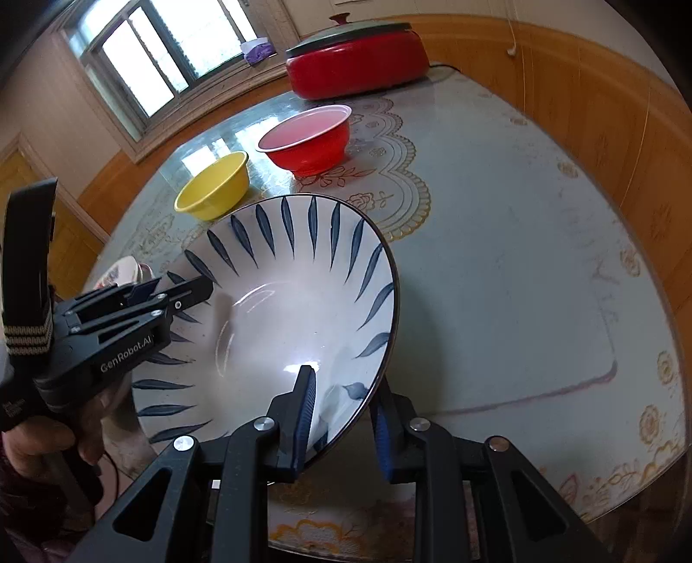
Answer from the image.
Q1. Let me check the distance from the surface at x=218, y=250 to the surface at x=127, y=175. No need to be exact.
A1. Roughly 2172 millimeters.

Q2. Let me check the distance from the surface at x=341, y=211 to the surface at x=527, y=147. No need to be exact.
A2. Roughly 255 millimeters.

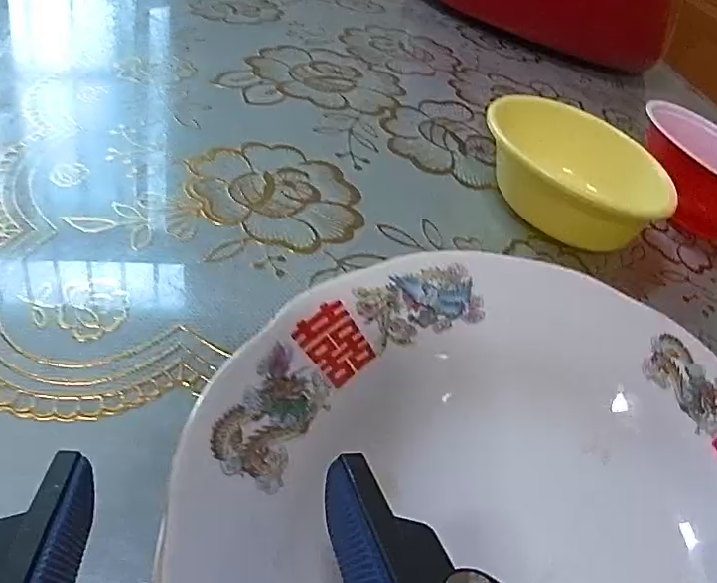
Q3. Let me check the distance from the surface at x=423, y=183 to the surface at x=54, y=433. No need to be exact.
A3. Roughly 233 millimeters.

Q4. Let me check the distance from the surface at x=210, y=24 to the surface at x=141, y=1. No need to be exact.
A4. Roughly 90 millimeters.

